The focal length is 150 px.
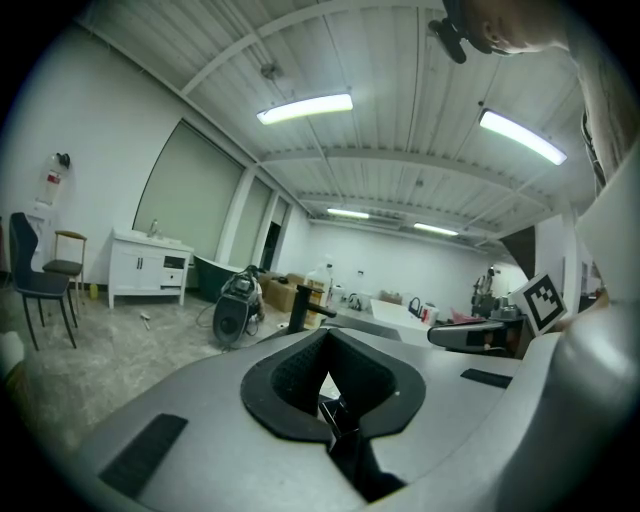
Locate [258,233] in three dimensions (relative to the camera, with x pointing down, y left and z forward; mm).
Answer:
(-561, 1635, 3562)

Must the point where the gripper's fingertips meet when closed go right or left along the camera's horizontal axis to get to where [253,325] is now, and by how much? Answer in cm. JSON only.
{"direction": "left", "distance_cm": 97.3}

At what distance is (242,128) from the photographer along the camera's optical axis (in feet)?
6.339

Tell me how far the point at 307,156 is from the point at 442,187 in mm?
2539

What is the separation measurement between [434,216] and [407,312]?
2.408 metres

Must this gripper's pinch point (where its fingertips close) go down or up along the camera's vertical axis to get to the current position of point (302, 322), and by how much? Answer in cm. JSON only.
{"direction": "down", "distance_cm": 18.4}

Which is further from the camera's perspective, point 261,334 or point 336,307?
point 336,307

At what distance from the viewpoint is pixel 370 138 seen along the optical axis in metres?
1.804

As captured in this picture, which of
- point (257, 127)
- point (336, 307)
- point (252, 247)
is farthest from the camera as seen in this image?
point (336, 307)

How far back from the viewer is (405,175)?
93.12 inches

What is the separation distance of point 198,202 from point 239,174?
1.062 metres

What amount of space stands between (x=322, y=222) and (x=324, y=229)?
0.895ft

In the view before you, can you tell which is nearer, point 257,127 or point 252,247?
point 257,127

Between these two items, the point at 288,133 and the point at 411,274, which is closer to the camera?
the point at 288,133

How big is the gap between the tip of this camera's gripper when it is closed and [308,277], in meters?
0.486

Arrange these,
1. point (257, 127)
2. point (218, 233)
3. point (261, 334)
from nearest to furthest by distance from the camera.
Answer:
1. point (261, 334)
2. point (257, 127)
3. point (218, 233)

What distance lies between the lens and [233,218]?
2657mm

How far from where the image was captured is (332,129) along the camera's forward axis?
1802mm

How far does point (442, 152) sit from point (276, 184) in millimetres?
3512

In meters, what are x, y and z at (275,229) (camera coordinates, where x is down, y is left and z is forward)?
(-0.766, 1.407, 4.207)

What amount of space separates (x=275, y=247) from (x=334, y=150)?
10.020 ft

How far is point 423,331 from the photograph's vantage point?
4.748ft

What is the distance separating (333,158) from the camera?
2.191 m

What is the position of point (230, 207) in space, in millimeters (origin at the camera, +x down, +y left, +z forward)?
(-966, 1862, 2652)

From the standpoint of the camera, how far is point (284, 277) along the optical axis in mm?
3056

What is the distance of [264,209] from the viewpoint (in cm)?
358.7

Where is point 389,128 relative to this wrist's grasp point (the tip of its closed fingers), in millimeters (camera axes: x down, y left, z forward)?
(-1719, -839, 1427)
